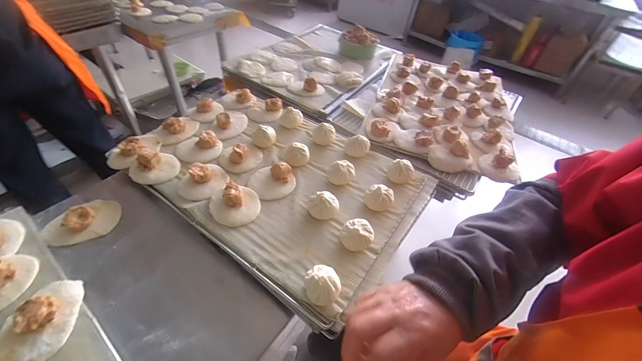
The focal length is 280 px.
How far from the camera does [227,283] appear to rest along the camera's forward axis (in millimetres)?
478

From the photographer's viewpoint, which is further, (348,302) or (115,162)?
(115,162)

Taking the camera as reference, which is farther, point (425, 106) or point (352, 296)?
point (425, 106)

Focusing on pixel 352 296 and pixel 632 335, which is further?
pixel 352 296

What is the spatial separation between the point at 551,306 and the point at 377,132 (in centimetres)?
50.9

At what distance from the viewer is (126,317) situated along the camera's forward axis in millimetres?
416

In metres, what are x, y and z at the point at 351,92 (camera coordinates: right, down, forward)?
(0.096, -0.277, 0.875)

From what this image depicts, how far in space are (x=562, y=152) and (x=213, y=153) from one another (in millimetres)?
2610

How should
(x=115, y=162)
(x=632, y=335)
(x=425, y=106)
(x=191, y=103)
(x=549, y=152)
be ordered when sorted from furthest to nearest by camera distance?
1. (x=549, y=152)
2. (x=191, y=103)
3. (x=425, y=106)
4. (x=115, y=162)
5. (x=632, y=335)

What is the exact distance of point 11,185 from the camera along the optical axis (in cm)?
94.4

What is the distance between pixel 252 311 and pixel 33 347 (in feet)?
0.89

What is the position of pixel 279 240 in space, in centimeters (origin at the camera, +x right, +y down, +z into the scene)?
(-7.3, 10.5, 48.6)

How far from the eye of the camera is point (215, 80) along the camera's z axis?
1.90 metres

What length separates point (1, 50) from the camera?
71.9 cm

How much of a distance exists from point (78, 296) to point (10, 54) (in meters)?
0.76

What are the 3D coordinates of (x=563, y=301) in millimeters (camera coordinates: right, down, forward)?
(207, 103, 238)

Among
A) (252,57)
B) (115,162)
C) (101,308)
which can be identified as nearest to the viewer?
(101,308)

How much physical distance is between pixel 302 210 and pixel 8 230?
486mm

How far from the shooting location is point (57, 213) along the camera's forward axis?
1.720 feet

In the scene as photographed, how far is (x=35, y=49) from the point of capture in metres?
0.78

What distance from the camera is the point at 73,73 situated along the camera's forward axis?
92.8 cm

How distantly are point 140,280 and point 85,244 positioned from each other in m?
0.13

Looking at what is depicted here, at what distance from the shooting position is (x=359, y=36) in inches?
40.20
